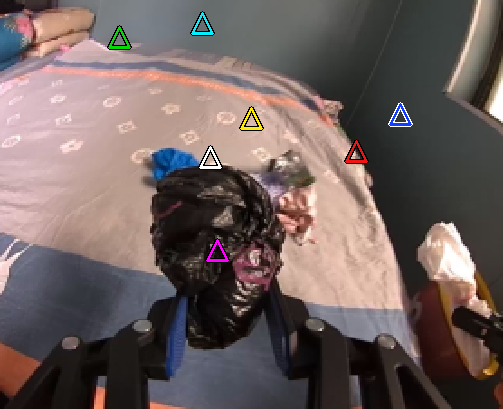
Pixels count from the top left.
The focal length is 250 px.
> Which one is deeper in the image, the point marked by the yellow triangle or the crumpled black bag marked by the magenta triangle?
The point marked by the yellow triangle.
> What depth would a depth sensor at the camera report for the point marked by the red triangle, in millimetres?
1445 millimeters.
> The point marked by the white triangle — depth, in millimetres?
438 millimeters.
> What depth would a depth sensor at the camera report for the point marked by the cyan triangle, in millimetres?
1306 millimeters.
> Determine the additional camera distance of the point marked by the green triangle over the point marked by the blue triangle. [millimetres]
304 millimeters.
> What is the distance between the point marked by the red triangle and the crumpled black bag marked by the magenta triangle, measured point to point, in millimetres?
1564 millimeters.
